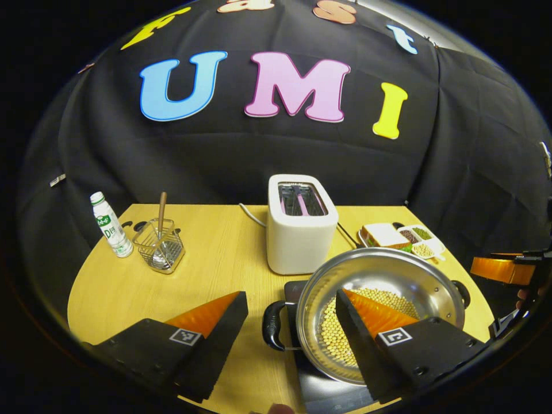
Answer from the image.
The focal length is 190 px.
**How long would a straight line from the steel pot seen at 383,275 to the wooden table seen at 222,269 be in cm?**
33.7 cm

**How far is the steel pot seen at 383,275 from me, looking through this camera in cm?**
25.8 cm

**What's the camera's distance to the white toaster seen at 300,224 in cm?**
29.8 cm

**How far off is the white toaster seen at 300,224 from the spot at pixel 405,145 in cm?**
79.2 cm

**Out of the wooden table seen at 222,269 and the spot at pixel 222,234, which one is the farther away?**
The spot at pixel 222,234

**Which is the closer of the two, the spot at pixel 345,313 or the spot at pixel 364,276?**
The spot at pixel 345,313

